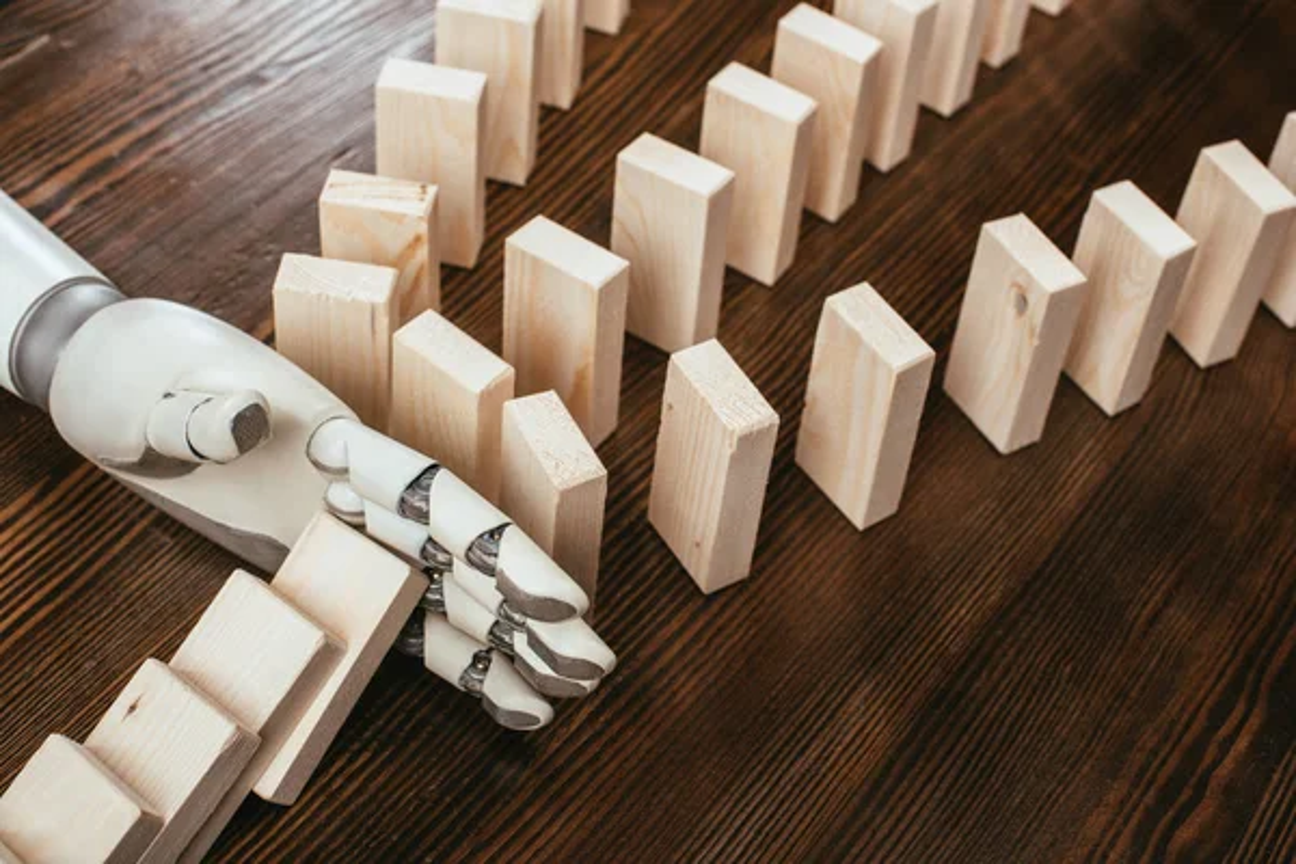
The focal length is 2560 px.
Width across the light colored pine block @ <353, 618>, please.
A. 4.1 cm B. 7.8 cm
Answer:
A
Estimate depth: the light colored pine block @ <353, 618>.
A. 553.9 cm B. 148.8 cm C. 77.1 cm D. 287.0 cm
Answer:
C
